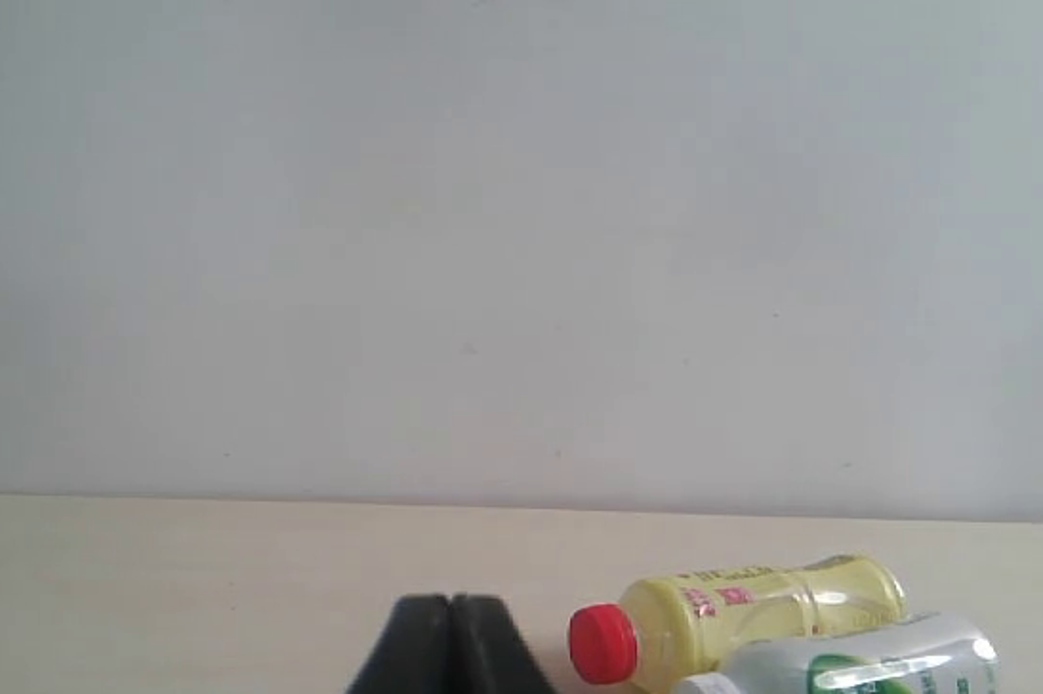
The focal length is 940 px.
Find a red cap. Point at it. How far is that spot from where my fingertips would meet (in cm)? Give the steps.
Where the fingertips would meet: pixel (461, 665), depth ~ 12.0 cm
Red cap: pixel (601, 639), depth ~ 49.1 cm
Ahead = object depth - fingertip depth = 49.1 - 12.0 = 37.1 cm
Right of the fingertips ~ 7.8 cm
Down from the fingertips ~ 8.5 cm
Total distance = sqrt(ahead**2 + right**2 + down**2) = sqrt(37.1**2 + 7.8**2 + 8.5**2) = 38.9 cm
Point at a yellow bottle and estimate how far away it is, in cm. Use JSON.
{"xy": [670, 630], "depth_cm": 48.9}
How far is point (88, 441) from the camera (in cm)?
67.6
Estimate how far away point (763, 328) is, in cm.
72.6
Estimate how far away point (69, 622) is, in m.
0.530
